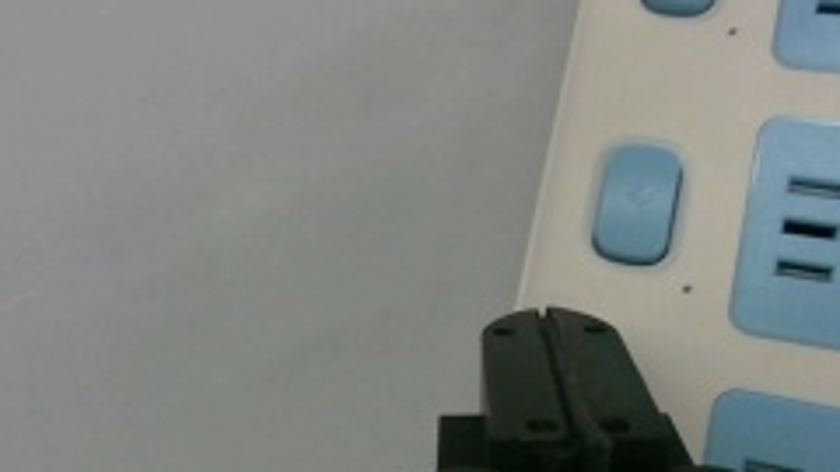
Question: In normalised coordinates running from -1 at the left edge to +1 at the right edge, is the blue switch's horizontal coordinate negative or positive?
(A) negative
(B) positive
Answer: B

Question: Should someone behind the camera, looking the same way, grab the blue switch with their right or left hand to avoid reaching across their body?
(A) left
(B) right
Answer: B

